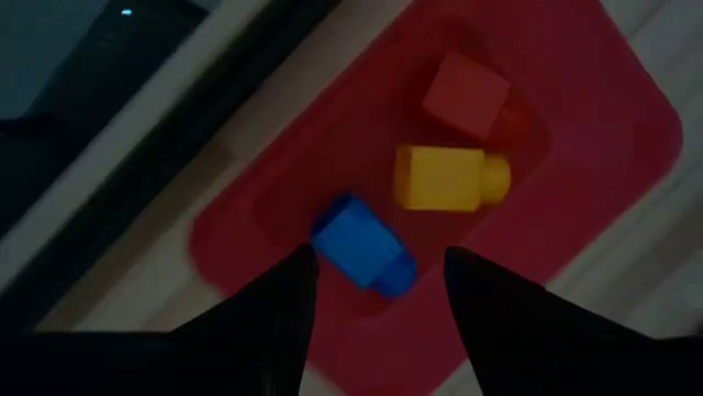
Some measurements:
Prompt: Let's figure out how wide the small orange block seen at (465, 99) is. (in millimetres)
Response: 35 mm

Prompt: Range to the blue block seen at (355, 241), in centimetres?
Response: 17.5 cm or so.

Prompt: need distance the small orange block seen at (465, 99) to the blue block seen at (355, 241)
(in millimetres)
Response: Straight line: 86 mm.

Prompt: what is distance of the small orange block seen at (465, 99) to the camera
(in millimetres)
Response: The depth is 170 mm.

